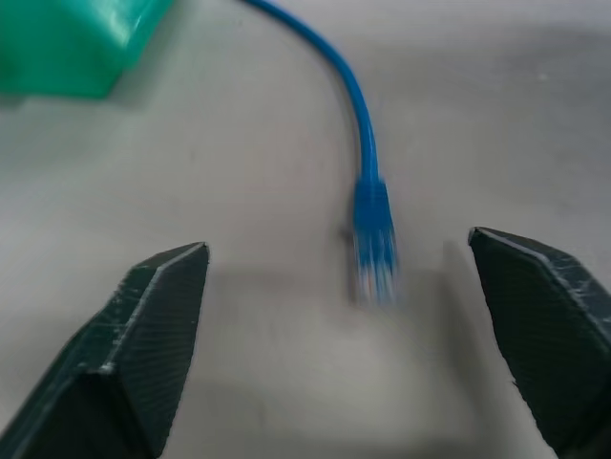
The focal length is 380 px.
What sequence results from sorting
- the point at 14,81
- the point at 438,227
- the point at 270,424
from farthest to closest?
the point at 14,81
the point at 438,227
the point at 270,424

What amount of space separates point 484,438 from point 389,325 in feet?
0.107

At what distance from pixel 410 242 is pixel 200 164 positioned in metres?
0.075

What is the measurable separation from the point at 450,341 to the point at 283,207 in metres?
0.062

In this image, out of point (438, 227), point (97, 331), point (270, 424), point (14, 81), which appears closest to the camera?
point (97, 331)

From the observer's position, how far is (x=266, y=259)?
10.9 centimetres

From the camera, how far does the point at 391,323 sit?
0.332ft

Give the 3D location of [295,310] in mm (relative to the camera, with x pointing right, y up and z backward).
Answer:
(-3, -22, -103)

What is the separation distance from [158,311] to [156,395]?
0.58 inches

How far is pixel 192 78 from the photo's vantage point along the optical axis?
156 mm

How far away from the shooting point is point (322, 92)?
14.8 centimetres

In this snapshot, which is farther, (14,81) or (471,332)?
(14,81)

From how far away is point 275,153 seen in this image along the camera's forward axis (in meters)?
0.132

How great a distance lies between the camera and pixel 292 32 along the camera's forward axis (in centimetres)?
17.1

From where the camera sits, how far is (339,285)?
0.106 m

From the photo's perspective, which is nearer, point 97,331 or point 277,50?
point 97,331

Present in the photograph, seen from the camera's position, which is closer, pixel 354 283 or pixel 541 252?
pixel 541 252

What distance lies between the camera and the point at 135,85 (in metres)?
0.154

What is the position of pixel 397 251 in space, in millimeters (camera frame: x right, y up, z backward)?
(27, -6, -110)

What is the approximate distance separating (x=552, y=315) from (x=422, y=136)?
8.3 cm

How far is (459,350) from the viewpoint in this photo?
0.316 feet

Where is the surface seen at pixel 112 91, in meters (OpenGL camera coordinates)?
(-0.079, 0.057, -0.152)

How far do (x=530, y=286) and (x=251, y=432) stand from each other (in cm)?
6.7
